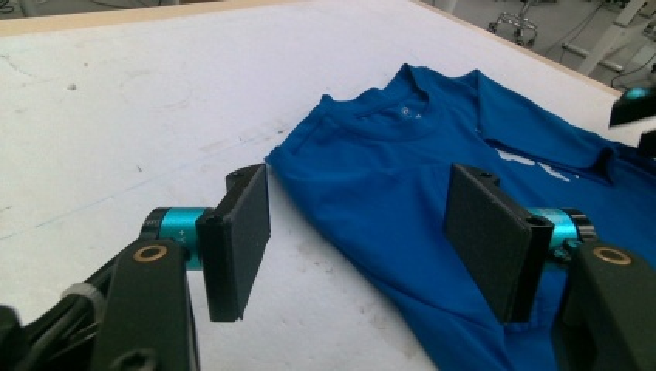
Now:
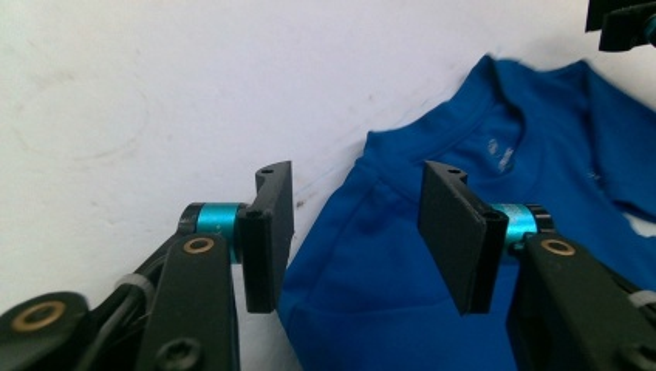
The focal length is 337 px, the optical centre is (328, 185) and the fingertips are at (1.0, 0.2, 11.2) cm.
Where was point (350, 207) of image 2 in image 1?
[309, 129]
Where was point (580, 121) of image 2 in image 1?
[471, 101]
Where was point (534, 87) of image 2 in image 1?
[439, 83]
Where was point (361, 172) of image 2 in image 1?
[316, 111]
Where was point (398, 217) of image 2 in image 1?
[339, 138]
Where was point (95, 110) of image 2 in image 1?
[162, 87]
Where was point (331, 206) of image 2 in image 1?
[299, 128]
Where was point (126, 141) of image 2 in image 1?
[180, 101]
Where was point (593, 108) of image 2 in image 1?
[480, 95]
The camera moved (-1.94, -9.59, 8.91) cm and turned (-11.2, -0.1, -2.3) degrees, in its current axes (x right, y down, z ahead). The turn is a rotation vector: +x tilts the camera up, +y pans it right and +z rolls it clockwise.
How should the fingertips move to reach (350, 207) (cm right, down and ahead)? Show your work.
Match in image 1: (309, 129)
Lens distortion: small
Without the rotation = (309, 129) rotated by (11.2, 0.1, 2.3) degrees = (312, 57)
Parallax in y = 57 - 207 = -150 px
Pixels from centre = 57 - 185 = -128 px
Depth = (focal length * move down - pixels from centre * move ahead) / parallax = (337 * (-9.59) - (-128) * 8.91) / (-150) = (-3231.83 - (-1140.48)) / (-150) = -2091.35 / (-150) = 13.9 cm
Right of the camera = (x - centre x) * depth / focal length = (350 - 328) * 13.9 / 337 = 0.9 cm
Down from the camera = (y - centre y) * depth / focal length = (207 - 185) * 13.9 / 337 = 0.9 cm
From the fingertips = (right, down, depth) - fingertips = (0.9, 0.9, 13.9) - (1.0, 0.2, 11.2) = (-0.1, 0.7, 2.7) cm
Would the fingertips close on that exact spot? no
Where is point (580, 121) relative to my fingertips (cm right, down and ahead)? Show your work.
Match in image 1: (471, 101)
Lens distortion: small
Without the rotation = (471, 101) rotated by (11.2, 0.1, 2.3) degrees = (487, 33)
Parallax in x = 487 - 580 = -93 px
Pixels from centre = 487 - 328 = 159 px
Depth = (focal length * move right - pixels from centre * move ahead) / parallax = (337 * (-1.94) - 159 * 8.91) / (-93) = (-653.78 - 1416.69) / (-93) = -2070.47 / (-93) = 22.3 cm
Right of the camera ~ 16.9 cm
Down from the camera ~ -4.3 cm
From the fingertips = (right, down, depth) - fingertips = (16.9, -4.3, 22.3) - (1.0, 0.2, 11.2) = (15.9, -4.5, 11.1) cm
Would the fingertips close on that exact spot? no
